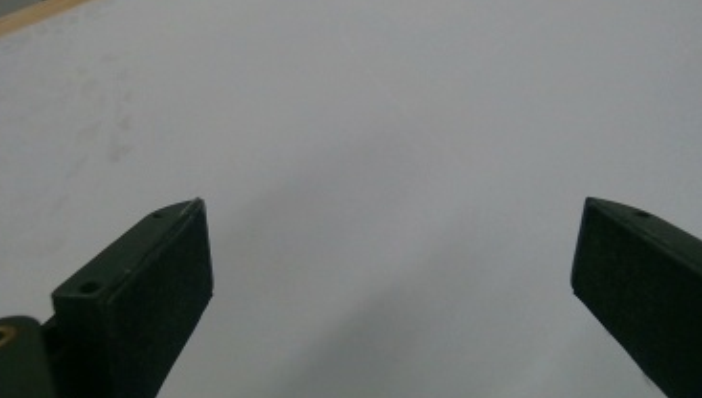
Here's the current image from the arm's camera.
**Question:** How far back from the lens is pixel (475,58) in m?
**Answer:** 0.223 m.

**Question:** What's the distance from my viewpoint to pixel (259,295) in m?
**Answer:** 0.159 m.

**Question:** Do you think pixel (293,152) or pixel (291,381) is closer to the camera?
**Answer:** Pixel (291,381).

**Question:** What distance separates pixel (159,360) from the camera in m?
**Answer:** 0.078 m.

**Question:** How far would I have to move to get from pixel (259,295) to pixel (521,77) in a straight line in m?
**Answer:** 0.165 m.

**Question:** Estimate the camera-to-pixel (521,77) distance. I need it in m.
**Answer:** 0.210 m.

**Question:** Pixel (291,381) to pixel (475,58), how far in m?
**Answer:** 0.182 m.

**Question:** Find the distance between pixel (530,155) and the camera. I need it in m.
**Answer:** 0.182 m.

